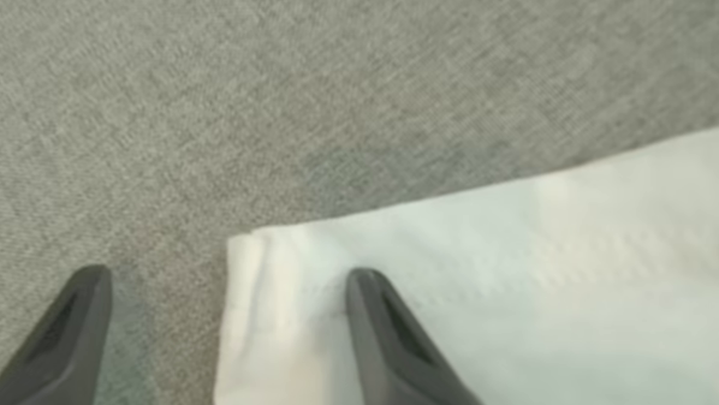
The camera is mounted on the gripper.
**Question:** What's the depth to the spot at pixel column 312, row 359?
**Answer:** About 96 mm

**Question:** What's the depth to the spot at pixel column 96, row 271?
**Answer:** About 90 mm

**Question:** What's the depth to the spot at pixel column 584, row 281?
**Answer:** About 103 mm

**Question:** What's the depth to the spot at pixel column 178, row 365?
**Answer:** About 93 mm

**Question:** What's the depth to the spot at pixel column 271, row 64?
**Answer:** About 109 mm

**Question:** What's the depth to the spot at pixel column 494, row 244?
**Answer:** About 103 mm

